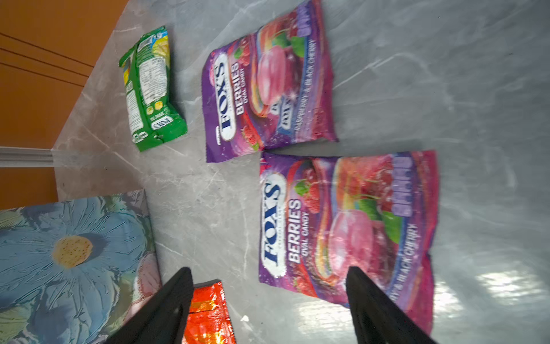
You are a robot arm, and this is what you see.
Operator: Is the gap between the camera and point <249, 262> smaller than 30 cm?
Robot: Yes.
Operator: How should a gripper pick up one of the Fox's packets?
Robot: Pinch it gently, without crushing it
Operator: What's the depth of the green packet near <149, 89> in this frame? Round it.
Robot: The depth is 29 cm.
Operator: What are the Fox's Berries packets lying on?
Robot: A grey surface
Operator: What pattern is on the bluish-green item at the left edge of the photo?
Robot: A flower
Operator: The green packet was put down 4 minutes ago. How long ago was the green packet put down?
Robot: The green packet was put down 4 minutes ago.
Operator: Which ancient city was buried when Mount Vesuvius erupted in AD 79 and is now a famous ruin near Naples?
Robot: The city was Pompeii.
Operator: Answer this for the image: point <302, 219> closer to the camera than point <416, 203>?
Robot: No.
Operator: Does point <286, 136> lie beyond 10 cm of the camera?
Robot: Yes.
